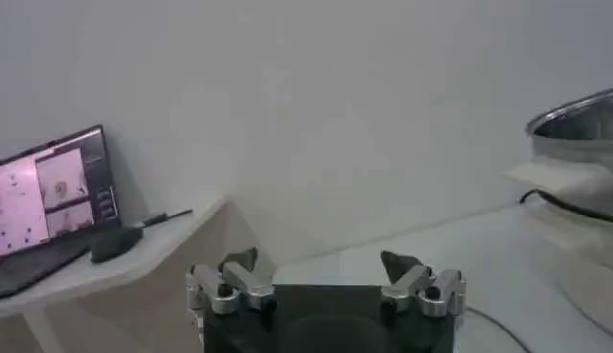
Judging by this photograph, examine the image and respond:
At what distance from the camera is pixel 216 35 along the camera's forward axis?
2.195 feet

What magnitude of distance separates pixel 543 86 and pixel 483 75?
0.121 meters

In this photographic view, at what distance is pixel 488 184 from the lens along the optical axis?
680 millimetres

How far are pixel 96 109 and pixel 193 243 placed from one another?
38.8cm

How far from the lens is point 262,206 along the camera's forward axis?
741 mm

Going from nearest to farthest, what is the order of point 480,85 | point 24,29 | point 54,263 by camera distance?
point 54,263
point 480,85
point 24,29

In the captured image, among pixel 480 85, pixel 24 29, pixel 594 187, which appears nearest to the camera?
pixel 594 187

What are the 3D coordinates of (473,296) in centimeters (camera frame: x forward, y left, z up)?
(45.3, -24.0, -16.8)

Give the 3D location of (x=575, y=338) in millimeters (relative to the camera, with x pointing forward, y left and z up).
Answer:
(346, -294, -173)

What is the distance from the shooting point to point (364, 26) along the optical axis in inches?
24.92

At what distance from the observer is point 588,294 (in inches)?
13.51

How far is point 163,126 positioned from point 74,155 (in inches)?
9.01

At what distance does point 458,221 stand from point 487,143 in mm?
176

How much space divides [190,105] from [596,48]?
823 millimetres

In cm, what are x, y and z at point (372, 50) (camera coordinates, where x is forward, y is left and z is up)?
(64.2, -13.2, 26.5)

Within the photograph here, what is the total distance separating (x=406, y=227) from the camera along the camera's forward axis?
712mm

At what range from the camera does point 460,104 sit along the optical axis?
0.648 metres

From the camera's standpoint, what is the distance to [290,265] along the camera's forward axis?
0.750 metres

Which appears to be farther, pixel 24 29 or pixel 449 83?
pixel 24 29

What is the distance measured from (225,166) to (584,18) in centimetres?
76.9

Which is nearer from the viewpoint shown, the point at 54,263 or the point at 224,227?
the point at 54,263

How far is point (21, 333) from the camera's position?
0.853m
